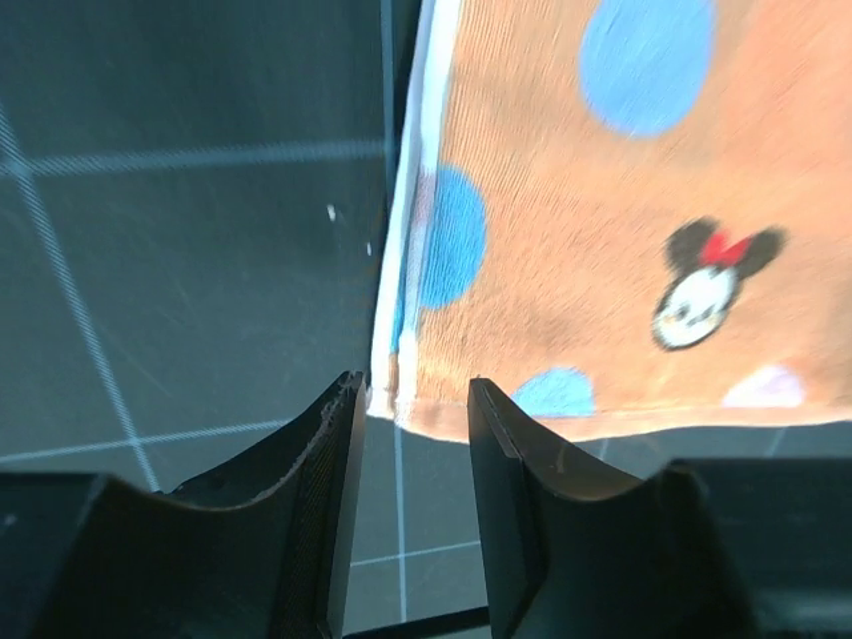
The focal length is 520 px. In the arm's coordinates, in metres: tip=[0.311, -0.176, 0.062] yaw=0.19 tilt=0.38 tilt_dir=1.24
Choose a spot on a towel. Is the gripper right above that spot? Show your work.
Towel: pixel (619, 236)
Spot straight below the gripper: (393, 315)
Gap right in the image ≈ 0.081 m
Gap up in the image ≈ 0.024 m
Image right, in the arm's axes = (cos(yaw), sin(yaw)) = (cos(0.19), sin(0.19)) = (0.982, 0.189)
Image up, in the arm's axes = (-sin(yaw), cos(yaw)) = (-0.189, 0.982)
Move = gap right × image right + gap up × image up = 0.081 × (0.982, 0.189) + 0.024 × (-0.189, 0.982) = (0.075, 0.039) m
New position = tip + move = (0.311, -0.176) + (0.075, 0.039) = (0.386, -0.137) m
Length of the move = √(0.075² + 0.039²) = 0.085 m
Lined up (within 0.02 m)? 0.085 ≥ 0.02, so no
